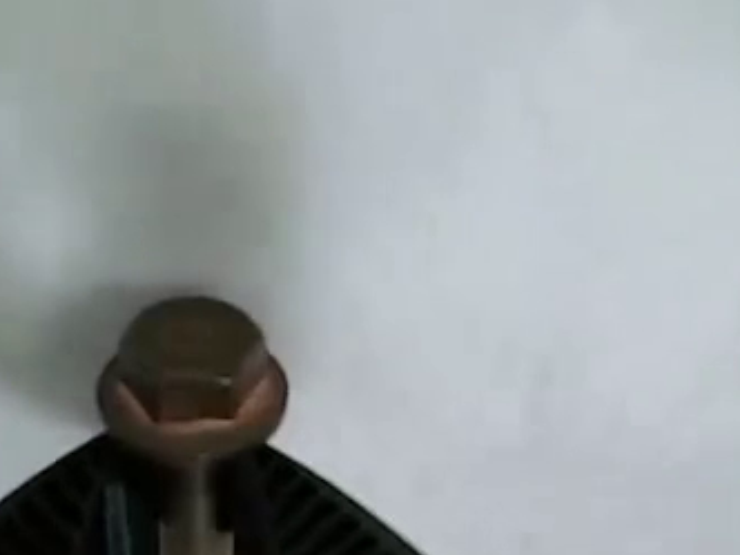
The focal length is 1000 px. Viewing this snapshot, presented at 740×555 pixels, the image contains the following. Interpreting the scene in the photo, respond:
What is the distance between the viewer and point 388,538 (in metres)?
0.105

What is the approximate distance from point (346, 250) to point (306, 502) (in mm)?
29

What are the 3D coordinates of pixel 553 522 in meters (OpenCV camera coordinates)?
(0.024, 0.033, 0.137)

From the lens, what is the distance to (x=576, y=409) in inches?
5.06

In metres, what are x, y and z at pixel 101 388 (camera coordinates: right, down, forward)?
(-0.031, 0.013, 0.112)

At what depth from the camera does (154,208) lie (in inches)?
4.43

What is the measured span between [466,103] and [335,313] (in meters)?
0.029

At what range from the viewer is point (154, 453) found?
11.1 centimetres

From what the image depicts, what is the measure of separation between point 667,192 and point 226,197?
4.8 cm

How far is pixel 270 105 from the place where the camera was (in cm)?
10.8

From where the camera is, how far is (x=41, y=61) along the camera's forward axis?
0.341 ft

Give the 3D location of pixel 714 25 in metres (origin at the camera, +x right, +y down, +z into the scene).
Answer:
(0.034, -0.025, 0.108)

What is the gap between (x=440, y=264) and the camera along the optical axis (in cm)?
11.8

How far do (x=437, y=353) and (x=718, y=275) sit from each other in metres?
0.032

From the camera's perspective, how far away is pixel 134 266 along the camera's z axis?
0.380 ft

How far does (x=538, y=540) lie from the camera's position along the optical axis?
0.455 ft

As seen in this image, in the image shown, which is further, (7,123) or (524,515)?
(524,515)

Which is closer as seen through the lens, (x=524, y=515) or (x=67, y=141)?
(x=67, y=141)

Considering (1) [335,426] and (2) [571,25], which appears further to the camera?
(1) [335,426]

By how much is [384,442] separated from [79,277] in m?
0.044

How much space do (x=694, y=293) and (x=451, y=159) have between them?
0.033m
